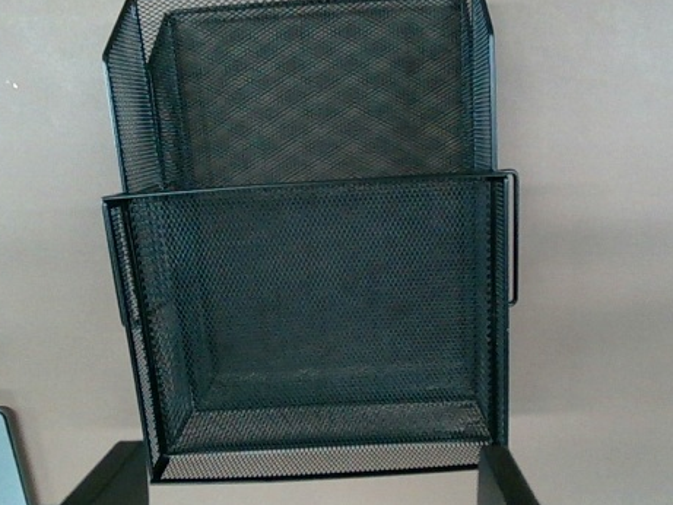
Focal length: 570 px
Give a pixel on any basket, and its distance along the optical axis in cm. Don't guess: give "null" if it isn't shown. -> (317, 280), 50.6 centimetres
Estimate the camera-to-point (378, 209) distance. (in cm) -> 49.0 centimetres
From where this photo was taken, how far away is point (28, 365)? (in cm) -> 54.4 centimetres
